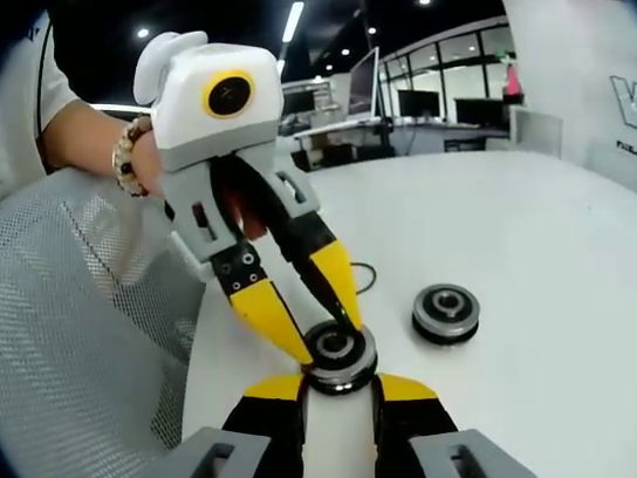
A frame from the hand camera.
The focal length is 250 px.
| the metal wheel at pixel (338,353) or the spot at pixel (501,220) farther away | The spot at pixel (501,220). |
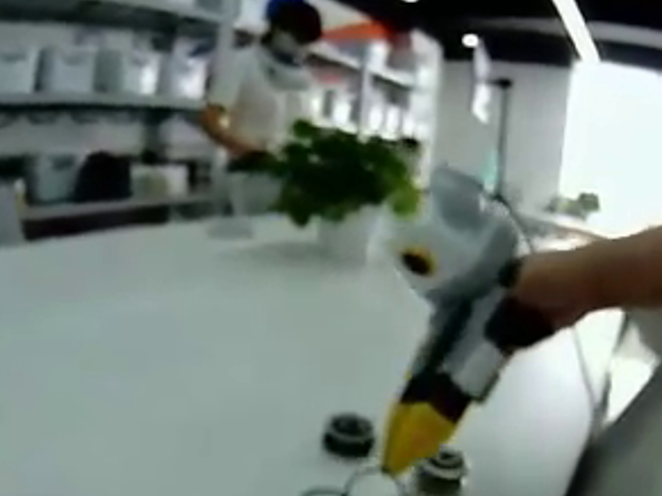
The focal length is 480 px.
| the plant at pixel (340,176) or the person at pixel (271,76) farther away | The person. |
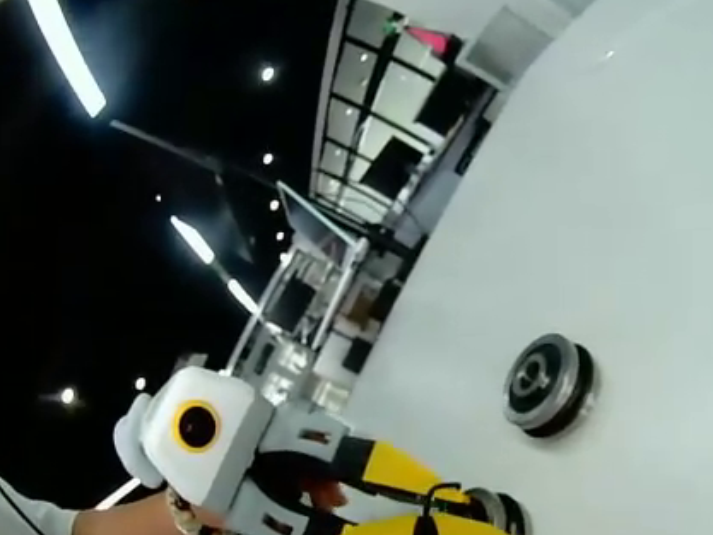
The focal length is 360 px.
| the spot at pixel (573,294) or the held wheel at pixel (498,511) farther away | The spot at pixel (573,294). |
